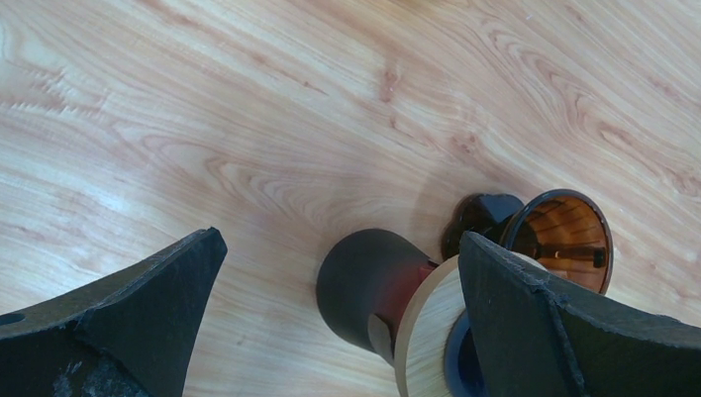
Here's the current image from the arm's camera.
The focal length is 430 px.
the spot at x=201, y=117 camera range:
28.8 centimetres
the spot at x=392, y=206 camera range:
34.7 centimetres
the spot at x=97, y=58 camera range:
26.2 centimetres
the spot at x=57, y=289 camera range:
26.1 centimetres
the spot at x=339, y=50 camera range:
32.2 centimetres
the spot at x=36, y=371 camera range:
6.0 centimetres
